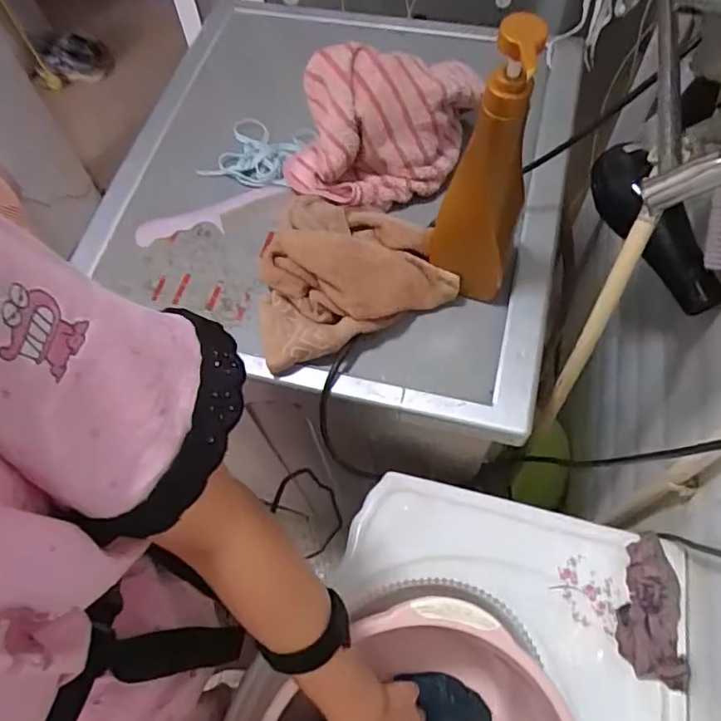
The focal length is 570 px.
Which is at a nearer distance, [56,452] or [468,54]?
[56,452]

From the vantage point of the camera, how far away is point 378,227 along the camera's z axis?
2.074ft

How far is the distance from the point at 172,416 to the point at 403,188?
1.607 ft

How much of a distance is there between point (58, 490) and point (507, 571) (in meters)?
0.504

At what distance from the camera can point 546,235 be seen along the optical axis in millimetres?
691

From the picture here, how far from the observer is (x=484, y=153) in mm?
567

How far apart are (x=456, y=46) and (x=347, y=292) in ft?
1.681

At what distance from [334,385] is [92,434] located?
1.138 ft

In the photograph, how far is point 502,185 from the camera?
602 millimetres

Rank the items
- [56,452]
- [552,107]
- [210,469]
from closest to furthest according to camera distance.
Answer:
[56,452]
[210,469]
[552,107]

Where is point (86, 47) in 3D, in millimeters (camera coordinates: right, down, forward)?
(-1137, -1299, 2359)

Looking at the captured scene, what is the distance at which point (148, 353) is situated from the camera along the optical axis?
27.8 cm

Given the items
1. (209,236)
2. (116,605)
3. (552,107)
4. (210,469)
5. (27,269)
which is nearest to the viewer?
(27,269)

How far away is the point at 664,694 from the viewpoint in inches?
22.49

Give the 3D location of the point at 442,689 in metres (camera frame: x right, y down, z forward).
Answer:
(0.089, 0.358, 0.619)

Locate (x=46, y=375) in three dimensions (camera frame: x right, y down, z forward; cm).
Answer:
(-13.1, 0.6, 23.7)

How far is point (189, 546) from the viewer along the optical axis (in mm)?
342

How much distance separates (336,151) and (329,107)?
5.3 centimetres

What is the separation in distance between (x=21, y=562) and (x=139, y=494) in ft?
0.193

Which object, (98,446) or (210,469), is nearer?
(98,446)

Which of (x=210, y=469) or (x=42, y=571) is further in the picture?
(x=210, y=469)

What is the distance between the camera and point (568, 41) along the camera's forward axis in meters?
0.796

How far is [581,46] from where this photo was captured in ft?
2.618
